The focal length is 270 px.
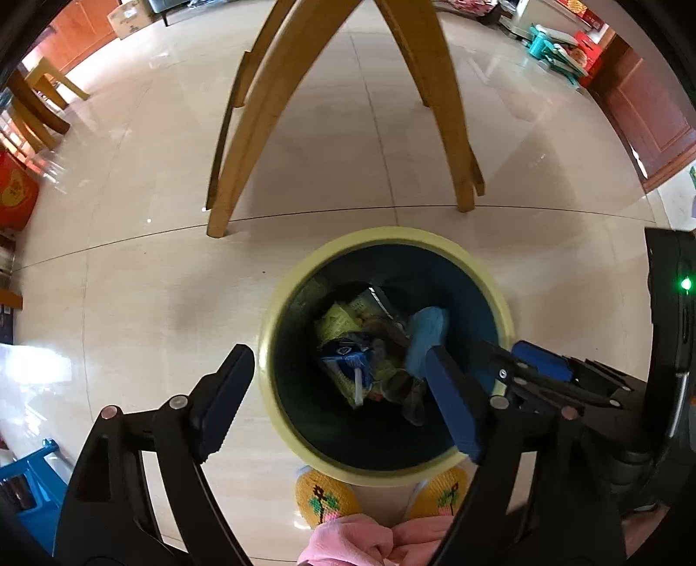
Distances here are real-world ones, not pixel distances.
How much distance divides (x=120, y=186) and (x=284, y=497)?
2.981ft

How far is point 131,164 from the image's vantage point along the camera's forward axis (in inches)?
22.58

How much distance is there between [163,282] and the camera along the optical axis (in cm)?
49.9

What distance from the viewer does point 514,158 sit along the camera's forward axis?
1.933 feet

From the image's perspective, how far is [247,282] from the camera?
50.8 cm

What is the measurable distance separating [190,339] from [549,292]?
831mm

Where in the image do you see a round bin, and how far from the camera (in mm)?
[279,301], 238 mm

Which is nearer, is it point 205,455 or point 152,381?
point 205,455

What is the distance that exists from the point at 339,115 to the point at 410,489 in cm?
89.1

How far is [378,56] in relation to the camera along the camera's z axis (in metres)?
0.680

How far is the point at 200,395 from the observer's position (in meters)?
0.077

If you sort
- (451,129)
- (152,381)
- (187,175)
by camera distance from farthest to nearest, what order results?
(187,175) > (152,381) > (451,129)

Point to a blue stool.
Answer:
(31, 483)

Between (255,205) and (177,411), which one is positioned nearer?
(177,411)

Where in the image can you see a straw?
[358,387]

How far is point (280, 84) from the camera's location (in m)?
0.191

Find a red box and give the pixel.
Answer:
(15, 192)

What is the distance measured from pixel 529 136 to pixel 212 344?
103.7 centimetres

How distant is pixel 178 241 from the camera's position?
520 mm

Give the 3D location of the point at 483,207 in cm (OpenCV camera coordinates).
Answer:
(33.6, -15.4, 55.4)

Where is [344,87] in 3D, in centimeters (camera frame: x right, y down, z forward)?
(1.0, -52.9, 63.6)
